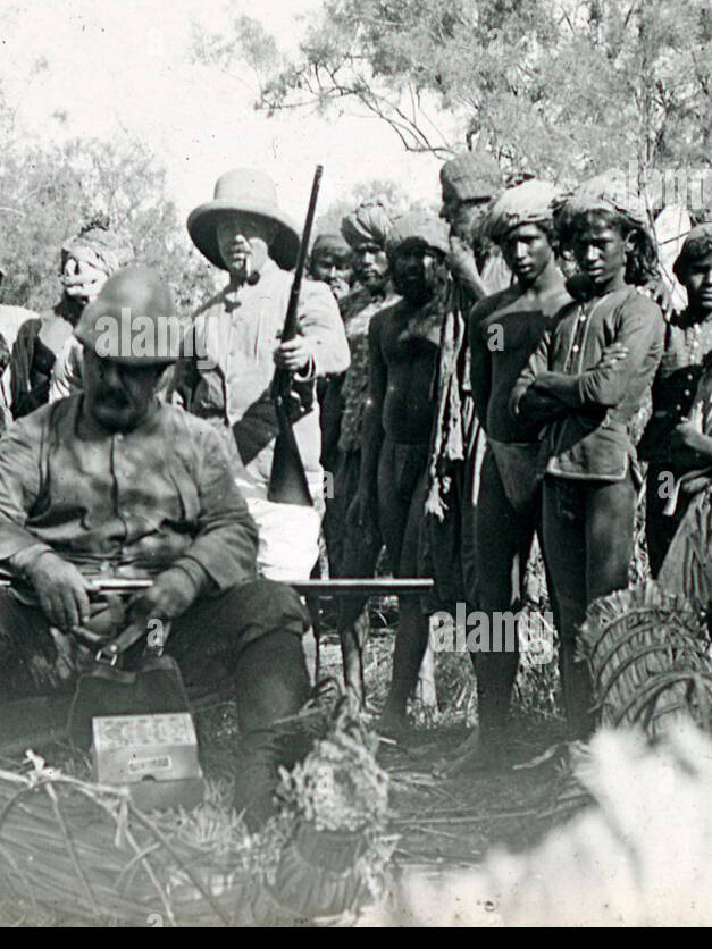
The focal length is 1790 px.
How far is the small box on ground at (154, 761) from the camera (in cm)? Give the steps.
Edge pixels: (92, 761), (199, 761)
True size ≈ 31.7 cm
Size in pixels = 199 − 92 = 107 px
Depth = focal length × true size / size in pixels = 1790 × 31.7 / 107 = 530.3 cm
